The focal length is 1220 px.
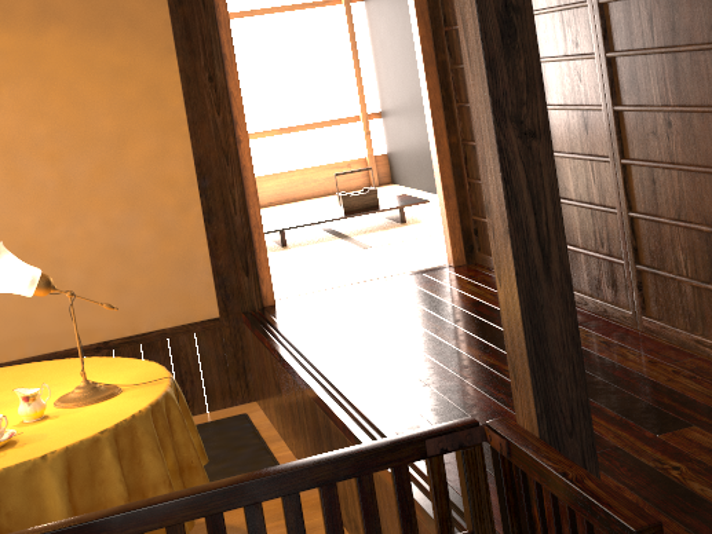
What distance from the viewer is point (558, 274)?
215 cm

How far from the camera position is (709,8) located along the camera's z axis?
3507 mm

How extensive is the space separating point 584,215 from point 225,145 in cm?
193

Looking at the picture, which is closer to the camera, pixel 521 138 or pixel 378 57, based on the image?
pixel 521 138

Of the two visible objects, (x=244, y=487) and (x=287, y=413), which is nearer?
(x=244, y=487)

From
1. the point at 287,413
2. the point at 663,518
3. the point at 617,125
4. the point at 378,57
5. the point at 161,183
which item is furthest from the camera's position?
the point at 378,57

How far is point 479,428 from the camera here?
6.87ft

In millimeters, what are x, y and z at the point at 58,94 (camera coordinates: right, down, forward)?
(-1355, -793, 5657)

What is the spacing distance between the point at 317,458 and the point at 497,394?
77.8 inches

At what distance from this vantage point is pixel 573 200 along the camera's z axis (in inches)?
188

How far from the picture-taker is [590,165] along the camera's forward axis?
4579mm

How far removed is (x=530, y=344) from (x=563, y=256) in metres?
0.16

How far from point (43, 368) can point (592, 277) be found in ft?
6.75

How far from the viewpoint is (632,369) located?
13.0ft

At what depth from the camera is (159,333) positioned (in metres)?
5.91

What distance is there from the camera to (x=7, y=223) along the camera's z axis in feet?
18.7

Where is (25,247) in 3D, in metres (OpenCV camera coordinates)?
(-1.49, -0.10, 5.72)

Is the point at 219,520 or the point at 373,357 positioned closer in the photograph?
the point at 219,520

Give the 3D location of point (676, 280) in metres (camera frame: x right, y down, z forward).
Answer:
(1.07, 0.05, 4.05)

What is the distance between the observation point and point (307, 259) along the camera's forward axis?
7.23 m

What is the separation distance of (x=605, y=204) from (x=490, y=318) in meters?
0.75

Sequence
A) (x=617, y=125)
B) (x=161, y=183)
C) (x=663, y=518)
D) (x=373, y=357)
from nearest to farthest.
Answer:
(x=663, y=518) → (x=617, y=125) → (x=373, y=357) → (x=161, y=183)

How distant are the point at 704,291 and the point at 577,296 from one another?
1024mm
